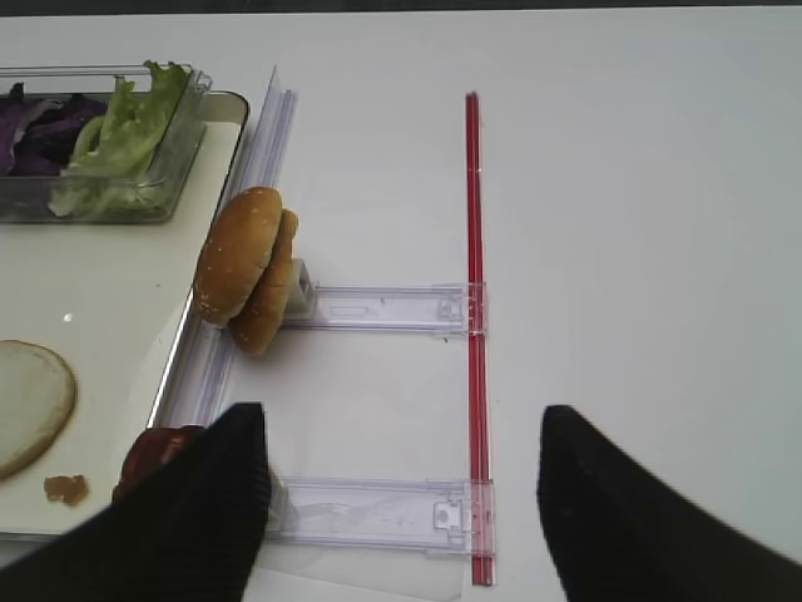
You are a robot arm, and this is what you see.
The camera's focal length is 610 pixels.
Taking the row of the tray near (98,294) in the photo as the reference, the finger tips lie below it.
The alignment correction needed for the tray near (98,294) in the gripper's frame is 8.1 in left and 3.4 in down.
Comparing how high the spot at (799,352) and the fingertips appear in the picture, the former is higher.
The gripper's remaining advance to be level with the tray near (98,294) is 11.3 in.
